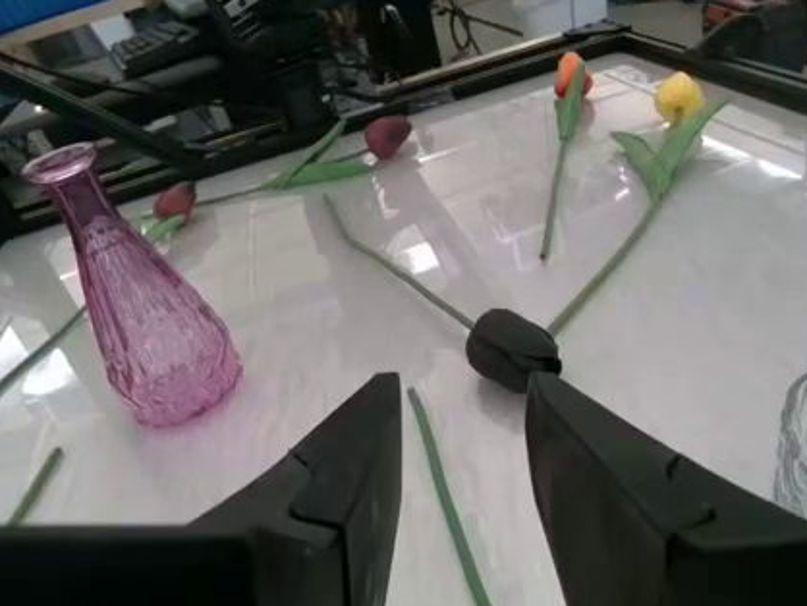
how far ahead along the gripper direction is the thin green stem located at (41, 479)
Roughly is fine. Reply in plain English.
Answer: The axial distance from the jaws to the thin green stem located at (41, 479) is 18 cm.
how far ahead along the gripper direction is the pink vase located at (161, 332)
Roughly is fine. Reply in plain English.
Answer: The axial distance from the jaws to the pink vase located at (161, 332) is 20 cm.
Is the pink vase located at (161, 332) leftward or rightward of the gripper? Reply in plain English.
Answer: Relative to the gripper, the pink vase located at (161, 332) is on the left.
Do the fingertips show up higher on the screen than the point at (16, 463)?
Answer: Yes.
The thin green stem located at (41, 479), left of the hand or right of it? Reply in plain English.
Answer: The thin green stem located at (41, 479) is positioned to the gripper's left.
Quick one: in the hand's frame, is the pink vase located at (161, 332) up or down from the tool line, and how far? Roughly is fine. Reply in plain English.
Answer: The up/down move of the end effector in its own frame that lines it up with the pink vase located at (161, 332) is 7 cm down.
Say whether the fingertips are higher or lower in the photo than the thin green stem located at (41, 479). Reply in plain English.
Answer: In the photo, the fingertips appear higher than the thin green stem located at (41, 479).
